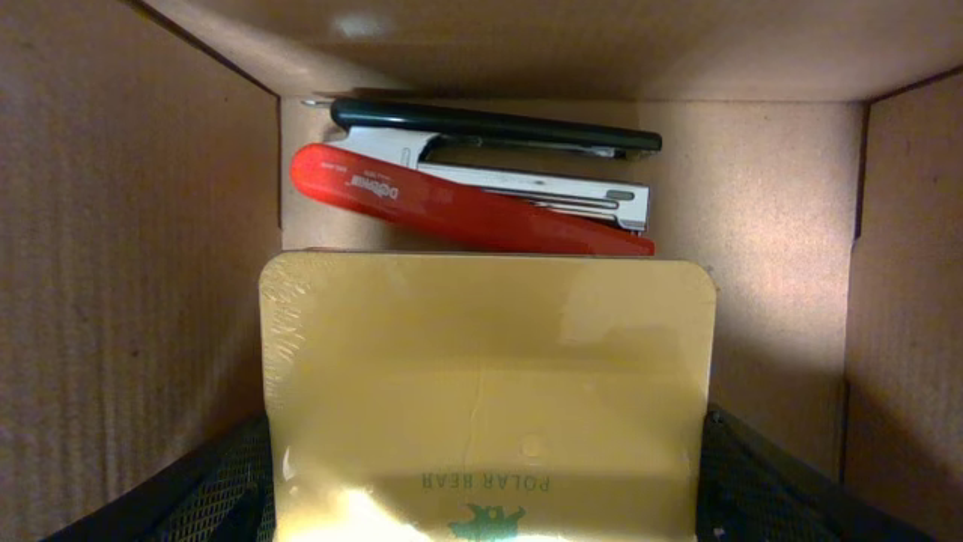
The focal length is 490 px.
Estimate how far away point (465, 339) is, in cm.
8.4
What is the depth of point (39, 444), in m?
0.07
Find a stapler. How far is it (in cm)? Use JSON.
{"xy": [503, 210], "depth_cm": 13.6}
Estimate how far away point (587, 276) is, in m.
0.08
